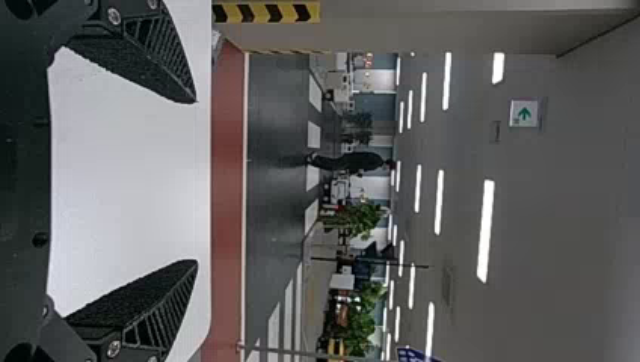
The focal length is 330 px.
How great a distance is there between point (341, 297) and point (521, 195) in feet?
33.784

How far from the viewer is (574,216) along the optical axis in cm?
239.1

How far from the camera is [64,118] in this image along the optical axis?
13.62 inches

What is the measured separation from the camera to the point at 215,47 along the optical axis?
2122 millimetres

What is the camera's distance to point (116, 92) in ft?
1.368

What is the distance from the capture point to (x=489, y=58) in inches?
164.91

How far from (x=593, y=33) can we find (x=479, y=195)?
2498 millimetres

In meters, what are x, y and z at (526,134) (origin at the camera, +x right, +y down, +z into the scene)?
(1.965, -0.436, 3.181)

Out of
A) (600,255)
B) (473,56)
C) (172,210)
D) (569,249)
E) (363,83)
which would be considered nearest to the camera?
(172,210)

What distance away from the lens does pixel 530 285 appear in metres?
2.945

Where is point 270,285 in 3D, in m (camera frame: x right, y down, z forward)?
(-0.721, 1.422, 4.377)

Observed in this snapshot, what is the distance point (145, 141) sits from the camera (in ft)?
1.555

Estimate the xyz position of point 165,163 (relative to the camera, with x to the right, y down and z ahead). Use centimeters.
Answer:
(-25.5, -2.5, 52.2)

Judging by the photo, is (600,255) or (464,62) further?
(464,62)

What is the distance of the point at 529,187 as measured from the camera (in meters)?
3.067

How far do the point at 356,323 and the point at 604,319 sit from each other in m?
9.439

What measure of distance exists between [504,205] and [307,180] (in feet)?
13.517

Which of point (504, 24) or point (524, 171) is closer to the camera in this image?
point (504, 24)

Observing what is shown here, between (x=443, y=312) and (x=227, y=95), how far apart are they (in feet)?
17.422

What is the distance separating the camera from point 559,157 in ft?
8.604

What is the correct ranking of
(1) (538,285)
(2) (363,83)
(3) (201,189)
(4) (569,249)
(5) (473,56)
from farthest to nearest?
(2) (363,83) → (5) (473,56) → (1) (538,285) → (4) (569,249) → (3) (201,189)

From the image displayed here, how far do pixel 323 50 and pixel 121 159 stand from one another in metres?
2.628

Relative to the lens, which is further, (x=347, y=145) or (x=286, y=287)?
(x=347, y=145)
